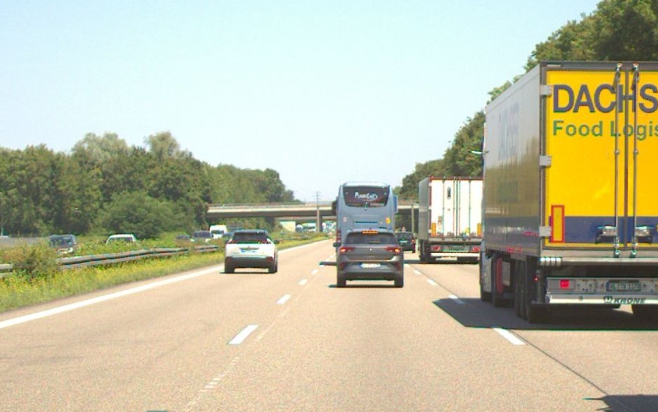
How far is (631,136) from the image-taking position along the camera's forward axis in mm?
34621

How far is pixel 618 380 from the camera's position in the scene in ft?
78.9

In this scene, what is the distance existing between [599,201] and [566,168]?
68cm

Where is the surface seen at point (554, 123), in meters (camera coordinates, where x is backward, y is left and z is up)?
(-37.04, -3.47, 1.26)

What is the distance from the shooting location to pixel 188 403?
2028 centimetres

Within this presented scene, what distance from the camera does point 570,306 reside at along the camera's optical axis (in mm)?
37378

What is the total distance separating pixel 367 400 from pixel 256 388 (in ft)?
5.74

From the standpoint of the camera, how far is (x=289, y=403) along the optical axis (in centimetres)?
2055

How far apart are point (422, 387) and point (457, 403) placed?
2.24 meters

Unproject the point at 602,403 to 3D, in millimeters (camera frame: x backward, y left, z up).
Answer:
(-20884, -2370, -1700)

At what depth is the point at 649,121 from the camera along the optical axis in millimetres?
34585

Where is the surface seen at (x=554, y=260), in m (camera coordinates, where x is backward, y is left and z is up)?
(-37.13, -3.49, -0.83)

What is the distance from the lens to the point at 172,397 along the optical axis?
21266 mm

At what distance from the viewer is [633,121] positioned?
114 ft

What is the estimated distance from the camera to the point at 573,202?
34.2 metres
